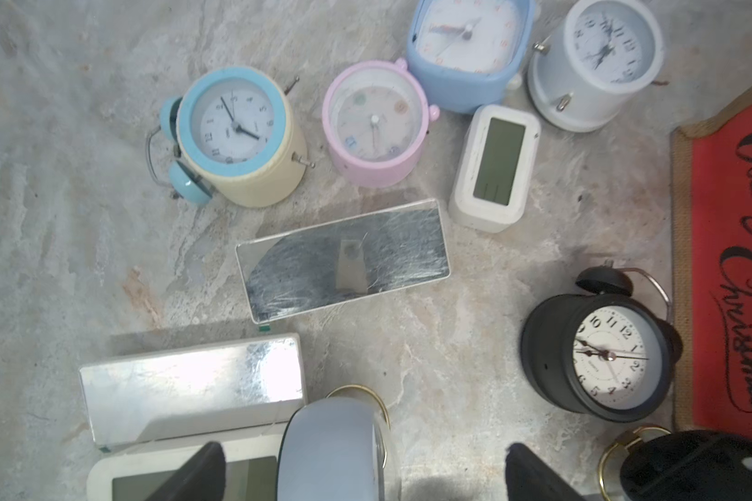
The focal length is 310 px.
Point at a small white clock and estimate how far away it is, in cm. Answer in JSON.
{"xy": [492, 182], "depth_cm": 24.0}
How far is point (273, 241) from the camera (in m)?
0.234
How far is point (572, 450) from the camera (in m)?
0.249
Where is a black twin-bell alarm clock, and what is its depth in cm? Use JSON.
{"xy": [599, 350], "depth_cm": 21.7}
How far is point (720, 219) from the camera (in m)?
0.242
